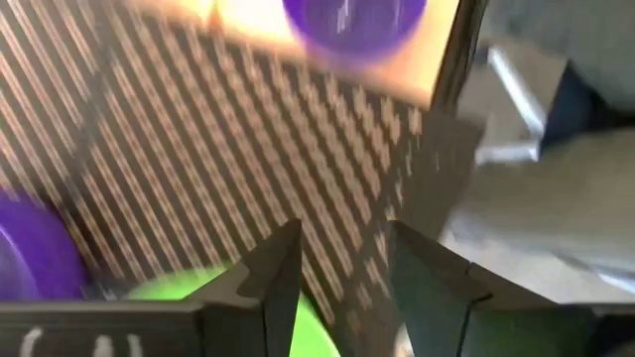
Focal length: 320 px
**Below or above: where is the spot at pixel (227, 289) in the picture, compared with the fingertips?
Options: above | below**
below

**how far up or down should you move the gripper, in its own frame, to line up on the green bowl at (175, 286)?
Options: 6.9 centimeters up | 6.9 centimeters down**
6.9 centimeters down

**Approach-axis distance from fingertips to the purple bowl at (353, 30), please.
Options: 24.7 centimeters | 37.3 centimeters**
24.7 centimeters

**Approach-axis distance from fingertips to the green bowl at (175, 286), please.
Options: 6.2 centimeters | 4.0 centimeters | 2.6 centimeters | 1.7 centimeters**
6.2 centimeters

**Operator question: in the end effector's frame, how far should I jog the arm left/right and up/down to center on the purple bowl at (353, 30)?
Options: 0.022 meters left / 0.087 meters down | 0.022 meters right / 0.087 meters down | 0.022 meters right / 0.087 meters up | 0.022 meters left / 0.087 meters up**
0.022 meters right / 0.087 meters up

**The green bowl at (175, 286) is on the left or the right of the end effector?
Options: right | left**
left

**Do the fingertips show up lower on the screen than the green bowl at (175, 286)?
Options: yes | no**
no

